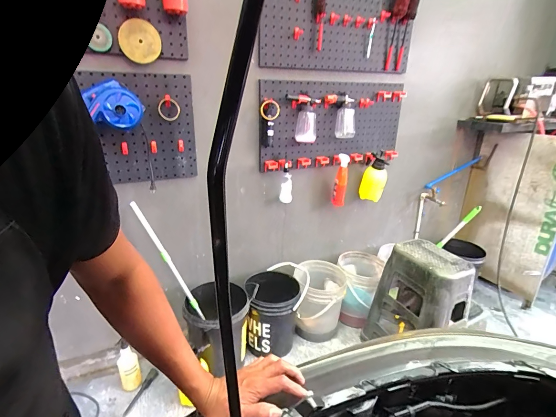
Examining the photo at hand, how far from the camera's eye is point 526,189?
2077mm

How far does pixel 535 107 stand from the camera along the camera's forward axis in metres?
1.928

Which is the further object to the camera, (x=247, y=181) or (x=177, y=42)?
(x=247, y=181)

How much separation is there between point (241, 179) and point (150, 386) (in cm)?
112.9

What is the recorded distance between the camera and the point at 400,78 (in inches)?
69.93

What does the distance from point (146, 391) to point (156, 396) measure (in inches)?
2.24

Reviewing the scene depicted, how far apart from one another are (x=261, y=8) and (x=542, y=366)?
4.957 feet

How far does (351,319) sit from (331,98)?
1.406 meters

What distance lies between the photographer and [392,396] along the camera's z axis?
0.503m

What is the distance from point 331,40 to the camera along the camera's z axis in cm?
156.9

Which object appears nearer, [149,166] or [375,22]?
[149,166]

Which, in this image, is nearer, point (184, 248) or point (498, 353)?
point (498, 353)

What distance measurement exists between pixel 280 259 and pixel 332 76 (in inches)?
42.08

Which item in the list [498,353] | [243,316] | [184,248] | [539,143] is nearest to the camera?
[498,353]

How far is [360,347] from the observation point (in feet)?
1.929

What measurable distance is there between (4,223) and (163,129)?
1.247 meters

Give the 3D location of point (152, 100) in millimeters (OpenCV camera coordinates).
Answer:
(-522, -449, 1297)

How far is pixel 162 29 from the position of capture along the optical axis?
121.3 centimetres

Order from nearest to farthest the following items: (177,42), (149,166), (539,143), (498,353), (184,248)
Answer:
1. (498,353)
2. (177,42)
3. (149,166)
4. (184,248)
5. (539,143)

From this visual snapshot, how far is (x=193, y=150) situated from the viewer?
1.466 m

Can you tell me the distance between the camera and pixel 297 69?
1528mm

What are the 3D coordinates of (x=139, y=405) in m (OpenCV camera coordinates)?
(-0.649, 0.926, 1.465)

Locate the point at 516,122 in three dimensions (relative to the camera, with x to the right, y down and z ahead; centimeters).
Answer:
(145.8, -52.8, 191.3)
